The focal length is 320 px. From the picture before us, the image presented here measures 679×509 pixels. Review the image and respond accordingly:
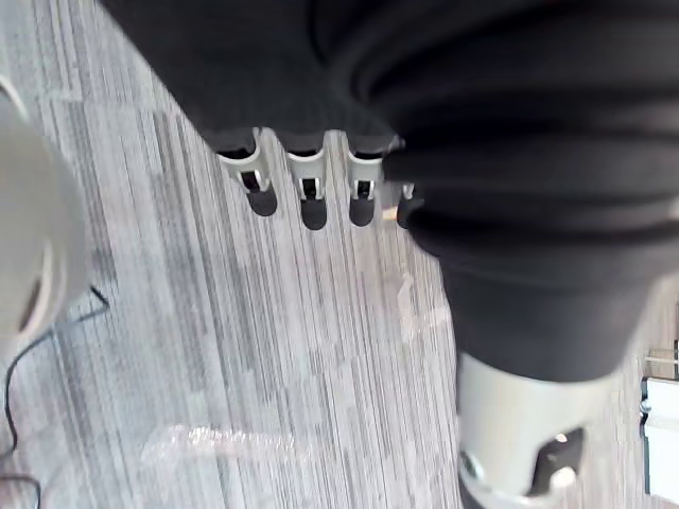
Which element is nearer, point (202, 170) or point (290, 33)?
point (290, 33)

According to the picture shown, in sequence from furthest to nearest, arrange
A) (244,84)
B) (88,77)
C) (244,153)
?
(88,77) > (244,153) > (244,84)

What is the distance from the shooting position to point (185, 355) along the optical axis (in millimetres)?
519

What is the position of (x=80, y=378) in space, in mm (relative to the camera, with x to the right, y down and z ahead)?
(-364, 153, 432)

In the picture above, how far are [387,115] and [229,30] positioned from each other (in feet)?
0.113

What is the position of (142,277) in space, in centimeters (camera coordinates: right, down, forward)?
(-31.3, 1.9, 48.7)

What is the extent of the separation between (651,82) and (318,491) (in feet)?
2.680

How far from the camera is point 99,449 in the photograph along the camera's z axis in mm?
439

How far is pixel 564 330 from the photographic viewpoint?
0.056 meters

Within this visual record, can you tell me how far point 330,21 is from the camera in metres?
0.053

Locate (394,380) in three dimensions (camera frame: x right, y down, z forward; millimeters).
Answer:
(119, 302, 835)

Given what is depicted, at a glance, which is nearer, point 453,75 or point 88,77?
point 453,75

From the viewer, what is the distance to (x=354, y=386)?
29.59 inches

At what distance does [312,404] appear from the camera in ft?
2.214

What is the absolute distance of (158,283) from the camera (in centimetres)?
50.0

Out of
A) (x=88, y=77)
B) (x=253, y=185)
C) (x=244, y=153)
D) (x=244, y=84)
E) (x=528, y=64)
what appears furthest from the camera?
(x=88, y=77)

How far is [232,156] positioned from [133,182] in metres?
0.456

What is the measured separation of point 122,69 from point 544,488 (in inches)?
25.72

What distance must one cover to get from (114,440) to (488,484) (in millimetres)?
560

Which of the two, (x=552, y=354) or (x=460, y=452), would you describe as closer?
(x=552, y=354)

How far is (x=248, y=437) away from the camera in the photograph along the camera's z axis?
58.2 cm

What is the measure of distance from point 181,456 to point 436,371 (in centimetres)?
69.2

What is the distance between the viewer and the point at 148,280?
491 millimetres
